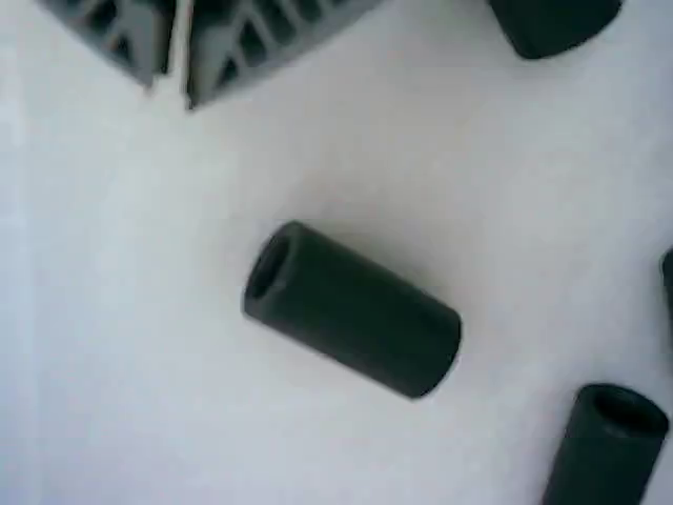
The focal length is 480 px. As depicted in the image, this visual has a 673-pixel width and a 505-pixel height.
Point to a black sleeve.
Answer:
(352, 309)

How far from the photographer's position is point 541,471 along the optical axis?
15.6cm

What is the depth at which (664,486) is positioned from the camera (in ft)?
0.495
